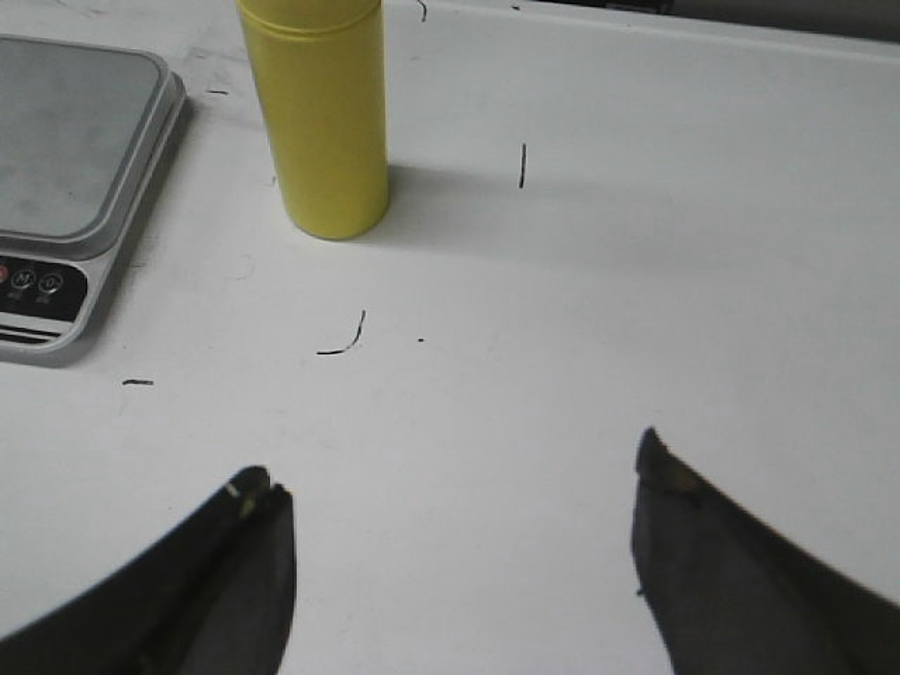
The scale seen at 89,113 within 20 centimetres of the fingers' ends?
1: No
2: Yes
1
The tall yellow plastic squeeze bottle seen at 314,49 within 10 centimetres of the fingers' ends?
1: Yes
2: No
2
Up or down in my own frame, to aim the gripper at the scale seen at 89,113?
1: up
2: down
1
